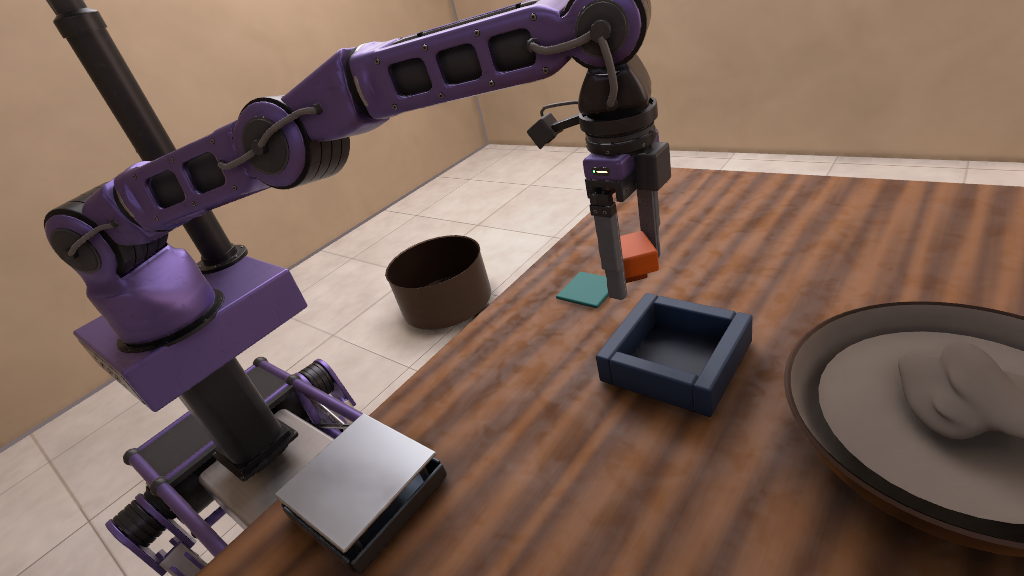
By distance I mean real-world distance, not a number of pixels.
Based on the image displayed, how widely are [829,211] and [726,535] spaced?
571 millimetres

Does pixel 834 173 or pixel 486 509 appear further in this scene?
pixel 834 173

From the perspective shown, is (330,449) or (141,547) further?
(141,547)

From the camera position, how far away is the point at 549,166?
3391mm

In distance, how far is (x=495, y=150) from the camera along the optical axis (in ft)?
12.74

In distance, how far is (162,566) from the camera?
1026 mm

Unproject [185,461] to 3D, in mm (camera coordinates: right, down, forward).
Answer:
(-635, 337, 1040)

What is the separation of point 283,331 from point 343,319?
0.29 m

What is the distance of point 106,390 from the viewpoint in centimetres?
235.8

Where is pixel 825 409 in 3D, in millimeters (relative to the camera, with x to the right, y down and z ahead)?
(275, 106, 469)

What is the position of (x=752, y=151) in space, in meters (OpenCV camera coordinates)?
(1.299, -0.737, 2.890)

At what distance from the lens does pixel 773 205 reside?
857mm

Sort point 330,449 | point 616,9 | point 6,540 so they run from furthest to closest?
point 6,540 → point 330,449 → point 616,9

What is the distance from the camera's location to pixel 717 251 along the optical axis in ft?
2.58

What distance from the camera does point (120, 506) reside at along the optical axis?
1.75m

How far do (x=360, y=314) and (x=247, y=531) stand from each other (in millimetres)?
1909

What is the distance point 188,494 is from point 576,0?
3.768 feet

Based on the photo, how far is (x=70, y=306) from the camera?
226.6cm

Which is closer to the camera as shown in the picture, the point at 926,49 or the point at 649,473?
the point at 649,473

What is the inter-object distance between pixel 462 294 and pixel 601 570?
1.71m

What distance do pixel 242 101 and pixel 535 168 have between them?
1.68m

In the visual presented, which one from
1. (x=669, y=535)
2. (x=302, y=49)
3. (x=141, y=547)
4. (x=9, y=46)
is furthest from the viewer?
(x=302, y=49)

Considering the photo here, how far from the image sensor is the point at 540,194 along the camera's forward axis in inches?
120.66
